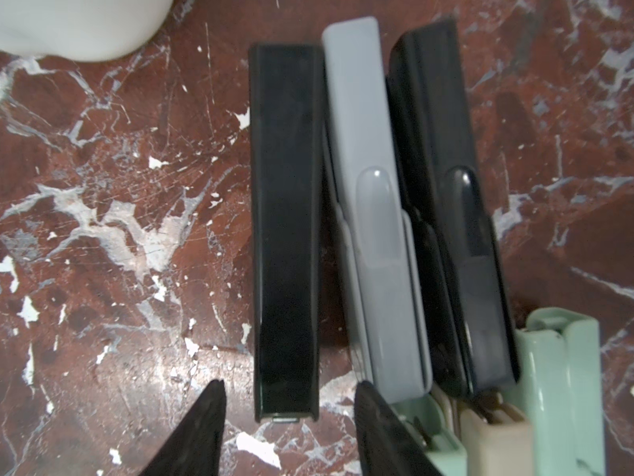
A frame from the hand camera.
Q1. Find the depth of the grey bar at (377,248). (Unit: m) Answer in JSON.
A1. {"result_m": 0.107}

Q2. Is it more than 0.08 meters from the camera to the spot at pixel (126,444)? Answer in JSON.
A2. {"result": true}

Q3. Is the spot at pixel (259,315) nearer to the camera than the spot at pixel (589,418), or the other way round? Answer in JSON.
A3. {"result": "spot at pixel (259,315)"}

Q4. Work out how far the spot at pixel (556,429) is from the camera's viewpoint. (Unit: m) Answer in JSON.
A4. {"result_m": 0.128}

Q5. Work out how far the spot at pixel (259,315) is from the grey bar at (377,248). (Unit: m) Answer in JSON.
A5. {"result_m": 0.051}

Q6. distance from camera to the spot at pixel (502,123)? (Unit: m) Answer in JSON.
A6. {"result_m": 0.146}

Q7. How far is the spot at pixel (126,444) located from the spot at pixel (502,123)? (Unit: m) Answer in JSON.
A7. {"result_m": 0.245}

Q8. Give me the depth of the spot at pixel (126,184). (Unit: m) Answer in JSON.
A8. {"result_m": 0.121}

